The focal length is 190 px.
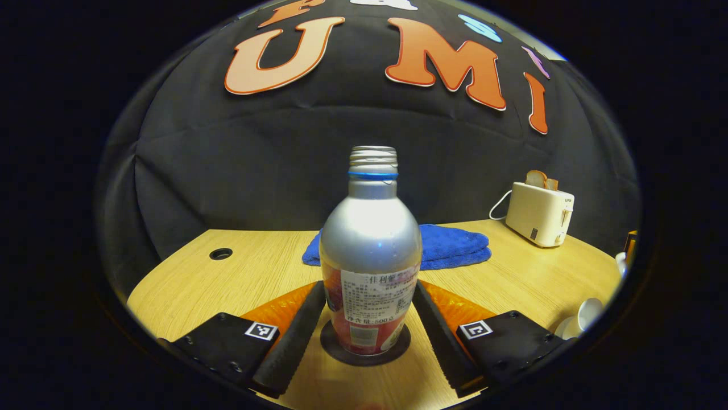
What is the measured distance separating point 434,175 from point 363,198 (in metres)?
0.36

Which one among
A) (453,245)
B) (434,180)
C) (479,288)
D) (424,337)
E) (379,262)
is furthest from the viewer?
(434,180)

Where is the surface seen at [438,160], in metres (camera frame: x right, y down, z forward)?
(0.167, -0.121, 0.371)

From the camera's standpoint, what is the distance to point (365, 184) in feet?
0.25

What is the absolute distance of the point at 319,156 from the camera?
0.34 m

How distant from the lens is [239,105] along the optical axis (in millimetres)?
251

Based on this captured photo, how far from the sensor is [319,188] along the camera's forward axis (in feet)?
1.20

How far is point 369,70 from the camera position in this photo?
0.26m

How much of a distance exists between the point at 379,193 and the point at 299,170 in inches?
12.04

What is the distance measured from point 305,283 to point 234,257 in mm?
165

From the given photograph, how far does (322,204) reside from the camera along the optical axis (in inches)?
15.09

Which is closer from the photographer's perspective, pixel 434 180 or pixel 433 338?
pixel 433 338

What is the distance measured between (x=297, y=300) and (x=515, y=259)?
395 mm

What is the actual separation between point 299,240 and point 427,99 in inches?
17.08

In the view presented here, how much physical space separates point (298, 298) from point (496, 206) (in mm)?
593

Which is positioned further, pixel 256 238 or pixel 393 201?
pixel 256 238

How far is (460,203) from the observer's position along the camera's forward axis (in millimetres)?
437

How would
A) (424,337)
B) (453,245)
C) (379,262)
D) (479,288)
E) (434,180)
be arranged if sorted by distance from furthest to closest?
(434,180), (453,245), (479,288), (424,337), (379,262)

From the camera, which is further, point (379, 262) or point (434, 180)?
point (434, 180)

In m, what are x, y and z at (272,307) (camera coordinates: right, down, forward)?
(-0.057, 0.070, 0.087)

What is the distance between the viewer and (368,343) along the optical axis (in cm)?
9.2

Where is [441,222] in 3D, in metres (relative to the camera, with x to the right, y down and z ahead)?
(0.209, 0.042, 0.458)

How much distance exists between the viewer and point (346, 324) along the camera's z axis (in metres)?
0.09
